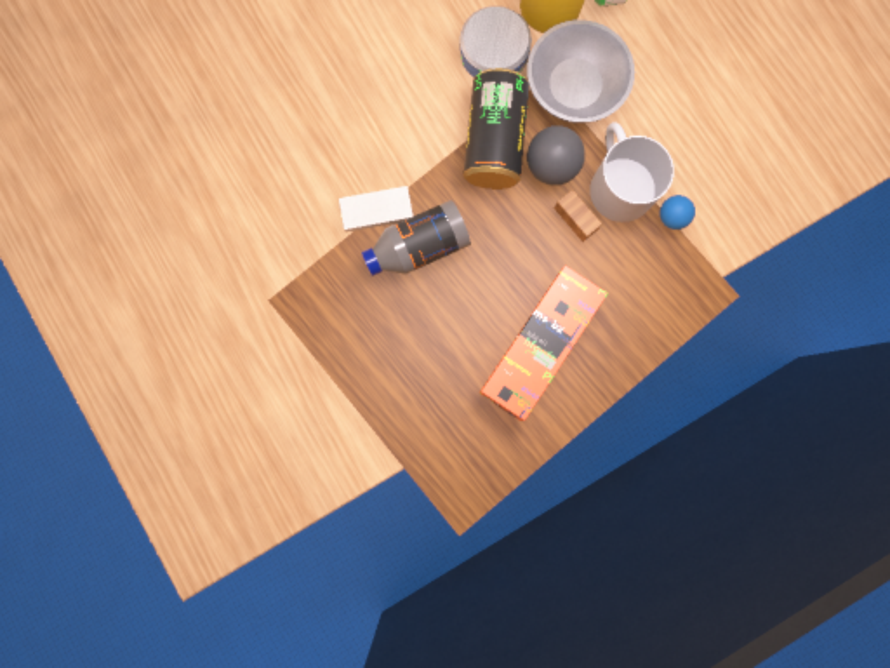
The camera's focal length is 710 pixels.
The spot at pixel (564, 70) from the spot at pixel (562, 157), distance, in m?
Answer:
about 0.145 metres
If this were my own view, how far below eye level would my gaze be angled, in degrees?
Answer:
about 83°
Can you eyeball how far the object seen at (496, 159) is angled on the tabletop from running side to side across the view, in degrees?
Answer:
about 84°
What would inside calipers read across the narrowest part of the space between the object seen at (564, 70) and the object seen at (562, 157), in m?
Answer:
about 0.011 metres
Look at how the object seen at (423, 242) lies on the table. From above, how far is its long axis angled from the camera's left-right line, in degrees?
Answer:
about 24°
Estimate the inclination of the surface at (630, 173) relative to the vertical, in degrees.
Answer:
about 90°
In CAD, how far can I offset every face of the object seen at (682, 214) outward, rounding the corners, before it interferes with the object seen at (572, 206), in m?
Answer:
about 0.070 metres
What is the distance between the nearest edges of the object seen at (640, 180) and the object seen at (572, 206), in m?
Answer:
about 0.015 metres
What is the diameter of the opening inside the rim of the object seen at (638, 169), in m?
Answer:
about 0.074 metres
